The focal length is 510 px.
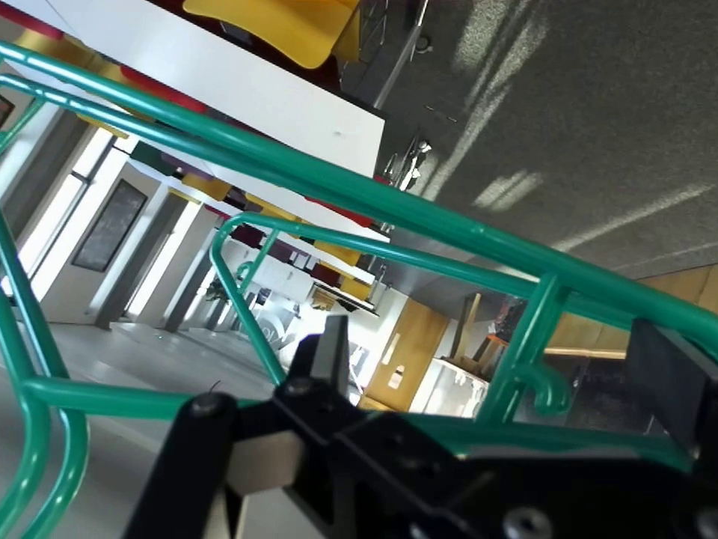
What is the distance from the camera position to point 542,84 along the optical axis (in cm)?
230.9

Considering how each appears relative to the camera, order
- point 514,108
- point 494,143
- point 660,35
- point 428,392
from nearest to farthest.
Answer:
1. point 660,35
2. point 514,108
3. point 494,143
4. point 428,392

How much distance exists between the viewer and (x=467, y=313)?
24.962 ft

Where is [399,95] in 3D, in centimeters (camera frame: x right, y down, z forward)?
(24.2, -103.3, 302.9)

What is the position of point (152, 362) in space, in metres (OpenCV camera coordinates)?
(-2.660, 1.208, 6.793)

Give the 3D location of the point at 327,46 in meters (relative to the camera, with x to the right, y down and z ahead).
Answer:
(-0.096, -0.695, 1.598)

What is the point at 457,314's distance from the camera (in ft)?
29.095

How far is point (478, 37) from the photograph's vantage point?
7.306 feet

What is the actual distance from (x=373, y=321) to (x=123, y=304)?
408.6 cm

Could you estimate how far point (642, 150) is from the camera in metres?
2.401

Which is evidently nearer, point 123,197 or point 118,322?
point 123,197

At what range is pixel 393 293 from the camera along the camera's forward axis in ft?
30.715

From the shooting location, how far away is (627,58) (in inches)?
75.78

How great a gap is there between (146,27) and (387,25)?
108.6 cm

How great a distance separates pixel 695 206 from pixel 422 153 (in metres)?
1.716

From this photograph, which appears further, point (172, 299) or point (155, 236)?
point (172, 299)

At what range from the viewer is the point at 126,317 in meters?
8.245

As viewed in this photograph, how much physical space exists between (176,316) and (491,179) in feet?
23.569

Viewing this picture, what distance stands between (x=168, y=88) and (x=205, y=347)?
6.718 meters

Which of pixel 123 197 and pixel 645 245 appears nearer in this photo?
pixel 645 245

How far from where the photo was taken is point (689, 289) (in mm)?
3231

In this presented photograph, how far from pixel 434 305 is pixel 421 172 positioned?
18.309 feet

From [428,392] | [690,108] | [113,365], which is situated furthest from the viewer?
[428,392]
